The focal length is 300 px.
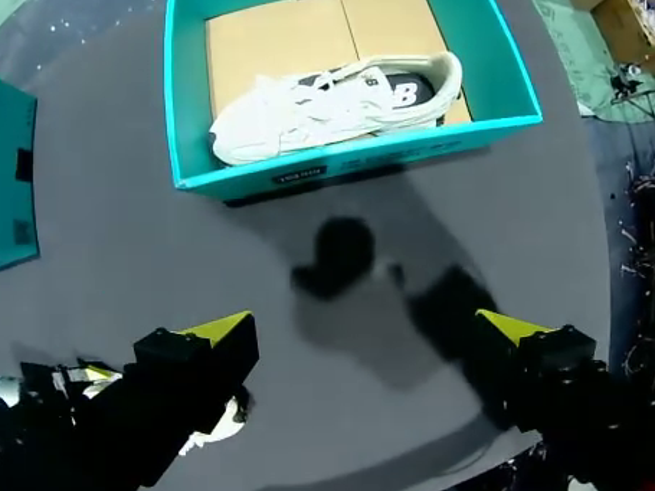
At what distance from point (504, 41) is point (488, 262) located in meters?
0.30

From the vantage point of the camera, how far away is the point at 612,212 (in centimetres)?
119.8

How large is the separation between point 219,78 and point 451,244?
39.0 cm

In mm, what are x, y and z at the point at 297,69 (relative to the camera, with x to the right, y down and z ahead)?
(-46, -231, 357)

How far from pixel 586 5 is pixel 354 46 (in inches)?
90.72

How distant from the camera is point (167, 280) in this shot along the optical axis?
0.38m

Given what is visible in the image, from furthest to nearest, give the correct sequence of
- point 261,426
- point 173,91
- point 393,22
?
point 261,426, point 393,22, point 173,91

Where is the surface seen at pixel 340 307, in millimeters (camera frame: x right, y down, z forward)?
(15, 79, 387)

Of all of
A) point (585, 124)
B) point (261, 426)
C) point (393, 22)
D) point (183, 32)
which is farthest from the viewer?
point (585, 124)

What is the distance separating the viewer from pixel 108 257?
0.37 meters

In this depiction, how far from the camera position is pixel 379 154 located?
28.0 centimetres

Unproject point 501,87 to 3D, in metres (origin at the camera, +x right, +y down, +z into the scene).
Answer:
(0.204, -0.185, 0.283)

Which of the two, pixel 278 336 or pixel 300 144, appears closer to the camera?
pixel 300 144

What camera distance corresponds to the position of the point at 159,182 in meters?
0.37

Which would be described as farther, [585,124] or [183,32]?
[585,124]

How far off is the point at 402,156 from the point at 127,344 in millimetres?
473

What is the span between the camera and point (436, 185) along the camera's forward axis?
1.251 ft

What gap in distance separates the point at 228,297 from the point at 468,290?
32.5 cm

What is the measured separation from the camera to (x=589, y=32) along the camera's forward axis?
110.0cm

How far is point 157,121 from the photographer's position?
359mm

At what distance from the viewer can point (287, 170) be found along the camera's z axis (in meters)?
0.26

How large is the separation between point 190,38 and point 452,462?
0.76 m

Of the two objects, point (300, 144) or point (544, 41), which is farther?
point (544, 41)
